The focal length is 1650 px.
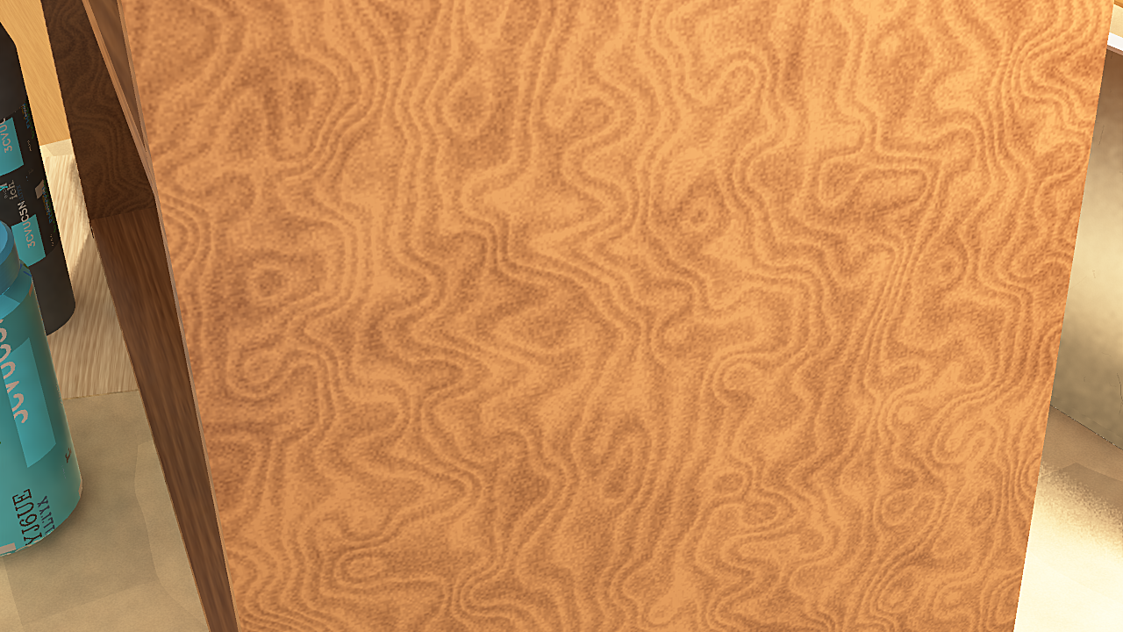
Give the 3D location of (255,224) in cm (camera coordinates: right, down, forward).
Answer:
(-6.8, -2.0, 36.5)

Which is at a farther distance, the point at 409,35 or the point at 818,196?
the point at 818,196

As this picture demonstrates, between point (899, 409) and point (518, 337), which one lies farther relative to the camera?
point (899, 409)

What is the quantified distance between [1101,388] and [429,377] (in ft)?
1.256

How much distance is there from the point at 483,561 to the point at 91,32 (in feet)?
1.586

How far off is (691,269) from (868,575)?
0.453 feet

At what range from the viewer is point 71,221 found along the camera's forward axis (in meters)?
0.894

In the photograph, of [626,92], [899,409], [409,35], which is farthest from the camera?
[899,409]

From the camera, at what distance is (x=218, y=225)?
36.1 centimetres

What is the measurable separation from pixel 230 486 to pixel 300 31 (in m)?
0.117

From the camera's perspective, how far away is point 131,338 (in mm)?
776

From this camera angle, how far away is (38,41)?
2032 millimetres

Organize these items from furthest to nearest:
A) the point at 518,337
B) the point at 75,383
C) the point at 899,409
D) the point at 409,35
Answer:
the point at 75,383
the point at 899,409
the point at 518,337
the point at 409,35

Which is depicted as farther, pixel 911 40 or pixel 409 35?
pixel 911 40

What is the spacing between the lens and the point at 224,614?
617 mm

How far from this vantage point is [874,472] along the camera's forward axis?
479 millimetres

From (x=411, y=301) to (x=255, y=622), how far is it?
0.098 metres

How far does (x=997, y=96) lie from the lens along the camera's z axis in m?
0.423

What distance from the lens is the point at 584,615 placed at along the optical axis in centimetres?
46.5

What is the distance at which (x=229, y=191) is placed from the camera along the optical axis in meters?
0.358

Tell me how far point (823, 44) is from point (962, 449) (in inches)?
5.92

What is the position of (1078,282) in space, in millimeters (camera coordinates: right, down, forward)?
(207, -14, 659)

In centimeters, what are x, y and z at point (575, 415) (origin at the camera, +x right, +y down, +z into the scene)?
(0.4, 2.6, 42.6)
